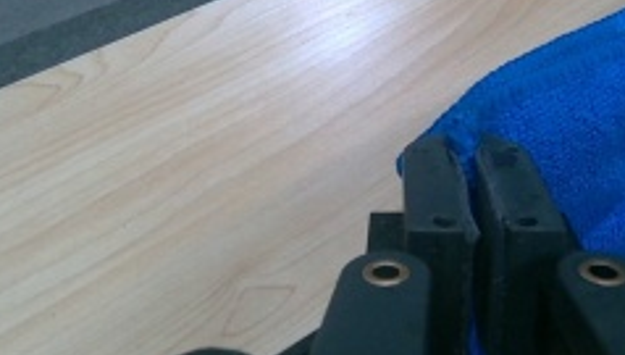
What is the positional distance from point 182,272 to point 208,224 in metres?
0.02

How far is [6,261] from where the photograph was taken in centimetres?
25.2

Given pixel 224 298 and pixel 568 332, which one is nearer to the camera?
pixel 568 332

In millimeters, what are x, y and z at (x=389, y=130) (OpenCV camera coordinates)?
(39, -23, 279)

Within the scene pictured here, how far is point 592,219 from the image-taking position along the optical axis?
0.427 feet

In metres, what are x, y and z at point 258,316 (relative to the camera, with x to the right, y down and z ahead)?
(-0.019, 0.053, 0.226)

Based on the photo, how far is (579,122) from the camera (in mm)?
113

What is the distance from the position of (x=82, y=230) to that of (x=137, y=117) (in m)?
0.07

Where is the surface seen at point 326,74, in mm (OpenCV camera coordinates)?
(9, -55, 306)

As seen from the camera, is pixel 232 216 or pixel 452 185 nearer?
pixel 452 185

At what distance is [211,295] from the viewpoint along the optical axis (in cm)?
23.4

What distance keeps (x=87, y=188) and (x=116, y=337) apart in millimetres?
76

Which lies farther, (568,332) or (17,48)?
(17,48)

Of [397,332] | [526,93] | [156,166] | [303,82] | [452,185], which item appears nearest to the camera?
[397,332]

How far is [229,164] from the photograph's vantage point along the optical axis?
10.75 inches

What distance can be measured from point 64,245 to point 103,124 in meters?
0.07

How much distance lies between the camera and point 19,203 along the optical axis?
0.885 ft

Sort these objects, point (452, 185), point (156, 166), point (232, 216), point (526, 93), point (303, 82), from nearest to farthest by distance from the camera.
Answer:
point (452, 185), point (526, 93), point (232, 216), point (156, 166), point (303, 82)

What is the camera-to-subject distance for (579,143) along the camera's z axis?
0.11 meters

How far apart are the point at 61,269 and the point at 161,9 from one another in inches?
46.14

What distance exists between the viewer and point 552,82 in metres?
0.11

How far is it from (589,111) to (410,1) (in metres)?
0.25

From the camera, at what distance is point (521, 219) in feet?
0.25
